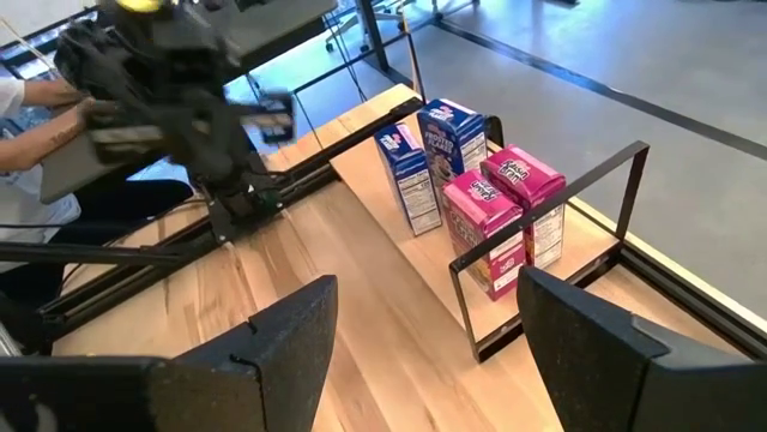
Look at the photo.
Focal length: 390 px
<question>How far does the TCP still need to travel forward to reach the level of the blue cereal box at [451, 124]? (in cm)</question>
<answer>34.5 cm</answer>
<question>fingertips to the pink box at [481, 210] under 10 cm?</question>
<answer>nope</answer>
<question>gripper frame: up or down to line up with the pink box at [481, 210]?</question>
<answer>down</answer>
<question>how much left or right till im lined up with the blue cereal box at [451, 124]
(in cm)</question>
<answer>5.5 cm right</answer>
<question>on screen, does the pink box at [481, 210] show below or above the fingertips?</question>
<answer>above</answer>
